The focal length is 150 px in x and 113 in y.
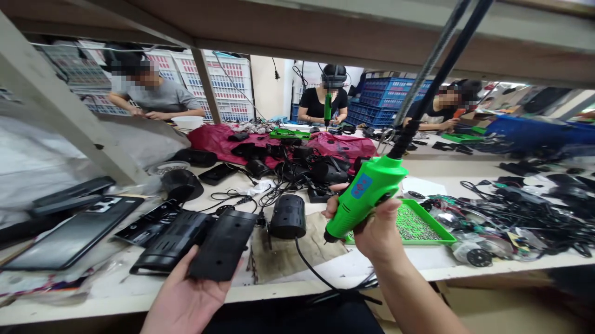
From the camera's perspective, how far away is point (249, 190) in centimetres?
40.3

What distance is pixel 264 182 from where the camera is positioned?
444mm

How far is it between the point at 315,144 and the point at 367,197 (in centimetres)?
63.9

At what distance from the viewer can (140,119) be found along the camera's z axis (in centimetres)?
45.1

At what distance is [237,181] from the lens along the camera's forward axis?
1.631ft

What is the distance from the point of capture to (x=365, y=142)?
851mm

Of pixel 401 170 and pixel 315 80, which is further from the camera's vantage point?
pixel 315 80

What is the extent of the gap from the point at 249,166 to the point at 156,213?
0.310 m

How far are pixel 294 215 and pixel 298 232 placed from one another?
48 mm

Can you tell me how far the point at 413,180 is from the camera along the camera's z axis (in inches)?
23.56

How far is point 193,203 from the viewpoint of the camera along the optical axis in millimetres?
389

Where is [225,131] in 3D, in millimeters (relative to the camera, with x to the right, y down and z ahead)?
(-402, -277, 823)

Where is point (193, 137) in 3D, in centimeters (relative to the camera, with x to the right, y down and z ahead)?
(-45.5, -18.5, 64.2)

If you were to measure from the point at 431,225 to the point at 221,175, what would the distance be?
0.644 meters

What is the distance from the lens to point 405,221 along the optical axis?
392 millimetres

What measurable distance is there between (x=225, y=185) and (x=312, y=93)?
1249 millimetres

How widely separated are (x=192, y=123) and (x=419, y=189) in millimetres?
1263

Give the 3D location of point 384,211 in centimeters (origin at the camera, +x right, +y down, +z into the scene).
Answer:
(8.7, 5.6, 14.2)

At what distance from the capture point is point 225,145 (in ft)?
2.442
